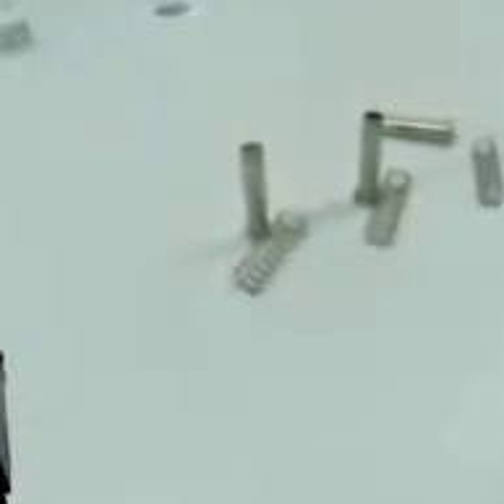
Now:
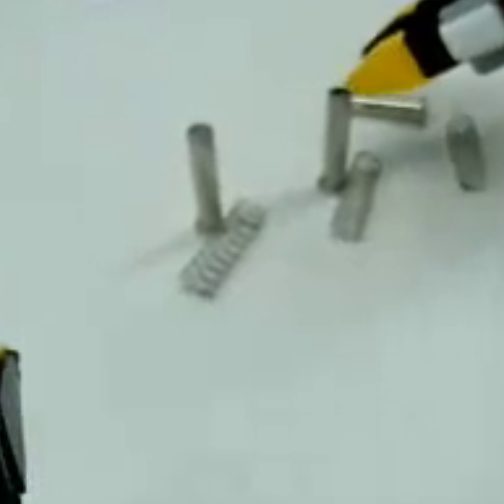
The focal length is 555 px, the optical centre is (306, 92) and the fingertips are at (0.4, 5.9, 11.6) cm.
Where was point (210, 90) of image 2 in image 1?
[257, 109]
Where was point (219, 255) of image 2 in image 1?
[265, 258]
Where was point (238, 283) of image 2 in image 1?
[282, 287]
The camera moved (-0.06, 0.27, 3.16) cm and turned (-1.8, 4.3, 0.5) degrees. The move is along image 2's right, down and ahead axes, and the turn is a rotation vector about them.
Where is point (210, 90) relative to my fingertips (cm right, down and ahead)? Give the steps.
In image 1: (257, 109)
Lens distortion: small
Corrected for the turn = (257, 109) rotated by (1.8, -4.3, -0.5) degrees = (215, 92)
Parallax in x = 215 - 210 = 5 px, too small to triangulate
Estimated depth ≈ 36.6 cm
Right of the camera = (x - centre x) * depth / focal length = (210 - 306) * 36.6 / 555 = -6.3 cm
Down from the camera = (y - centre y) * depth / focal length = (90 - 92) * 36.6 / 555 = -0.1 cm
From the fingertips = (right, down, depth) - fingertips = (-6.3, -0.1, 36.6) - (0.4, 5.9, 11.6) = (-6.7, -6.0, 25.0) cm
If I closed now, would that point be between the fingertips? no
